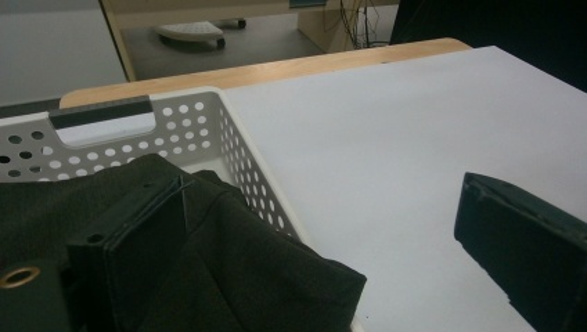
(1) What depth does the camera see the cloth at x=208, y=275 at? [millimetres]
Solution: About 176 mm
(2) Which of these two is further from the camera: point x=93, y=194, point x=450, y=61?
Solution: Point x=450, y=61
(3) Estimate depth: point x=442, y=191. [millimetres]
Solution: About 330 mm
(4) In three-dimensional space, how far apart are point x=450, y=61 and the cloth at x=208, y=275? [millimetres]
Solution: About 587 mm
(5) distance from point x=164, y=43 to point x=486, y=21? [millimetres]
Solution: About 1755 mm
